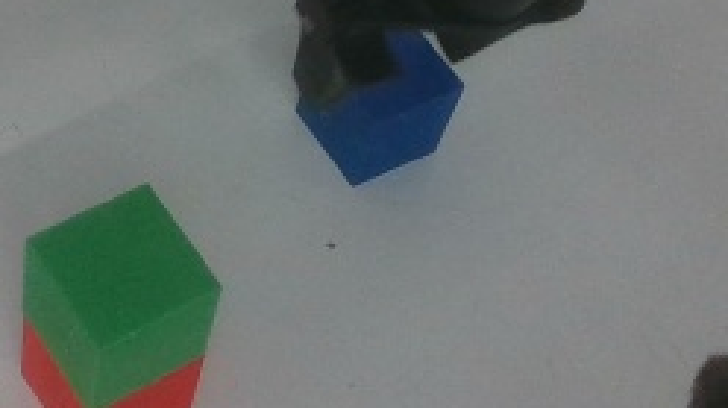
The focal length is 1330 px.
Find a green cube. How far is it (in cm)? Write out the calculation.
Pixel: (121, 283)
Edge pixels: (76, 216), (164, 375)
Apparent size = sqrt((164 - 76)^2 + (375 - 216)^2) = 182 px
Physical size: about 6.7 cm
Depth = focal length * physical size / apparent size = 1330 * 6.7 / 182 = 49.0 cm
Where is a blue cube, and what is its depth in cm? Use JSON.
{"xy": [383, 127], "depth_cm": 58.6}
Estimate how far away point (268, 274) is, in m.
0.58
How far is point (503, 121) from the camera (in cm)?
64.4
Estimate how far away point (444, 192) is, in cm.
61.5
